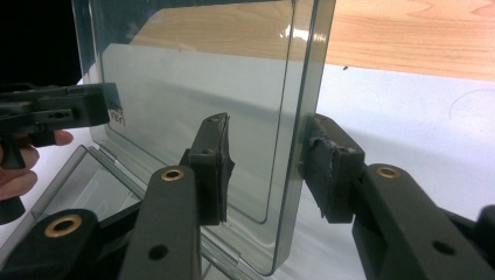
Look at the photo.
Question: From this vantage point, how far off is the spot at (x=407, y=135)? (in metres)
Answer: approx. 0.139 metres

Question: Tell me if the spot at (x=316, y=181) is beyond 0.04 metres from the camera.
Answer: yes

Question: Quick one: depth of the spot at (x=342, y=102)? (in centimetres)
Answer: approx. 16.8 centimetres

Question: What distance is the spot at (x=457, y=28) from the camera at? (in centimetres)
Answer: approx. 17.9 centimetres

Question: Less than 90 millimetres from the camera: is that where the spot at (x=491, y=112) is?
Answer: no

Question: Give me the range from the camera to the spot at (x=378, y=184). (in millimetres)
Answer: approx. 69 millimetres

